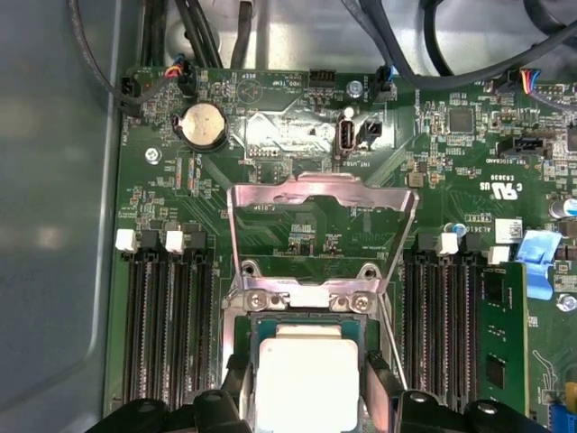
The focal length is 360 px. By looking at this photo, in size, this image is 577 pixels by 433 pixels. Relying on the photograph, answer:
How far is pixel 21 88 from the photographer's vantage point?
0.352 ft

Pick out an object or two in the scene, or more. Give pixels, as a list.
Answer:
- cpu cover (320, 191)

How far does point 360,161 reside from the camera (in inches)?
6.66

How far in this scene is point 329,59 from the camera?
18.7cm

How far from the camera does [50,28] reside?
0.392 feet

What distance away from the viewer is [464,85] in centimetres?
17.3

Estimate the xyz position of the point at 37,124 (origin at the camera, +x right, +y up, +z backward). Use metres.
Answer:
(-0.081, 0.031, -0.115)

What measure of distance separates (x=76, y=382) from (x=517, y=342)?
0.567 feet

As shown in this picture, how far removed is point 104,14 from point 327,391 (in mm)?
185

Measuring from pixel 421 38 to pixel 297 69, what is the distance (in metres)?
0.068

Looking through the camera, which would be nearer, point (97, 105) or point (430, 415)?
point (430, 415)

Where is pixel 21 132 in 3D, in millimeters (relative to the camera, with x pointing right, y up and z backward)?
(-81, 27, -108)

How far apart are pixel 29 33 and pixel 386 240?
6.04 inches

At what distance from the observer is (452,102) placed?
17.2 cm

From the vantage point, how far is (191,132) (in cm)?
16.3

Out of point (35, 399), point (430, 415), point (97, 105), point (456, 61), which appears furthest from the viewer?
point (456, 61)

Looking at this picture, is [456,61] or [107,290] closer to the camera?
[107,290]

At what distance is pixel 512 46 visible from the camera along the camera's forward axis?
18.9cm
